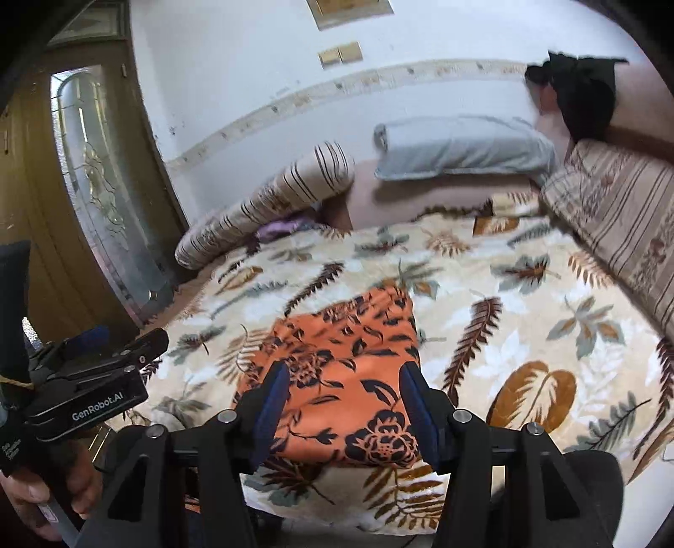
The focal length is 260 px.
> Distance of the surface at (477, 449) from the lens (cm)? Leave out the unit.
6.2
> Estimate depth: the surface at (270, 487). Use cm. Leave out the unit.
26.7
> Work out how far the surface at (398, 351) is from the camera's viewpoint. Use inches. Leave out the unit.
12.0
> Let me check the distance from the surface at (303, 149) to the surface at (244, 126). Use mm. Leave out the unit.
328
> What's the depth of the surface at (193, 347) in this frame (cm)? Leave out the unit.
50.4
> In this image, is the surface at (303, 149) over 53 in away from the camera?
no
